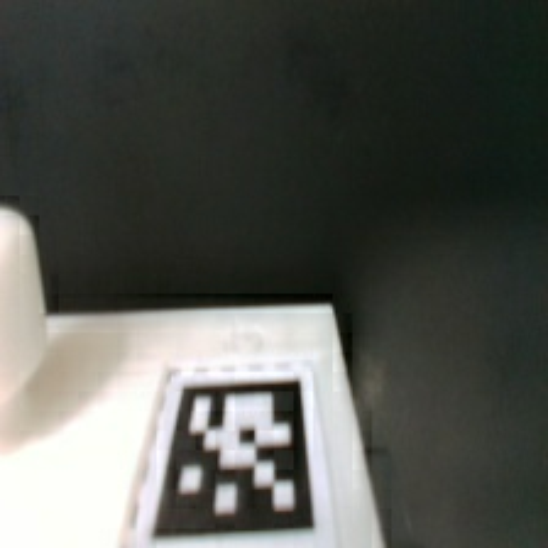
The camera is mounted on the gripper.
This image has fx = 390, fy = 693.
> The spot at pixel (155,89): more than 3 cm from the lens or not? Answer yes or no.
Yes.
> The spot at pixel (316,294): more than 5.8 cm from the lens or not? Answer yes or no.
Yes.
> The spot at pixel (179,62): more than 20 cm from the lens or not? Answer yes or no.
No.
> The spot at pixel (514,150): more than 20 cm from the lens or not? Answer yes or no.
No.
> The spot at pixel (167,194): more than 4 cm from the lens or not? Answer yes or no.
Yes.
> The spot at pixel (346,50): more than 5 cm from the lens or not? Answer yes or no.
Yes.
